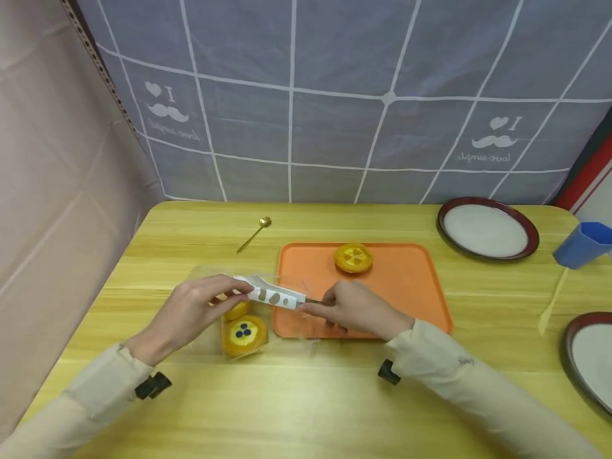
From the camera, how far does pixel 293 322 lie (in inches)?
19.42

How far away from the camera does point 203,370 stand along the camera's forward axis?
453mm

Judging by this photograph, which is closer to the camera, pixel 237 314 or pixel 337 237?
pixel 237 314

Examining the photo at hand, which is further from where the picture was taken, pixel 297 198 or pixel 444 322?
pixel 297 198

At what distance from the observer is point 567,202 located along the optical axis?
702mm

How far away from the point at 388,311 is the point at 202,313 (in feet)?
0.74

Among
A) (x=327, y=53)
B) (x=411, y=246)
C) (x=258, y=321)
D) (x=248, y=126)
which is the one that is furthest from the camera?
(x=411, y=246)

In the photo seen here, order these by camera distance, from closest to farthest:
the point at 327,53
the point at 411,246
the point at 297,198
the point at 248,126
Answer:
1. the point at 327,53
2. the point at 248,126
3. the point at 411,246
4. the point at 297,198

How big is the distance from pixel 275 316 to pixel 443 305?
29.2cm

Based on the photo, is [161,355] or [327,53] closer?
[161,355]

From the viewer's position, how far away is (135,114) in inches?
24.11

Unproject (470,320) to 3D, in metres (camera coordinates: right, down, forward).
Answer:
(0.275, 0.169, 0.488)

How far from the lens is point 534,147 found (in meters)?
0.58

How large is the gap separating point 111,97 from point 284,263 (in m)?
0.59

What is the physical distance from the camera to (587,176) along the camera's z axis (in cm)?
65.3

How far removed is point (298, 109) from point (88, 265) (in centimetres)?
47.6

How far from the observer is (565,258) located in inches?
22.04

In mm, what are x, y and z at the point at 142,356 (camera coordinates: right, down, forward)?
(-181, 157, 336)

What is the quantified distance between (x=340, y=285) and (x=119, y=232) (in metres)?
0.52

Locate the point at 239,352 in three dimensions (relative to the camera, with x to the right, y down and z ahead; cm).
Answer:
(-10.0, 20.7, 45.5)

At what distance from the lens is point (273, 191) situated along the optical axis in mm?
689

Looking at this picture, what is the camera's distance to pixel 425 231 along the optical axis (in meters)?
0.64

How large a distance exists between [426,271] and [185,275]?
462mm
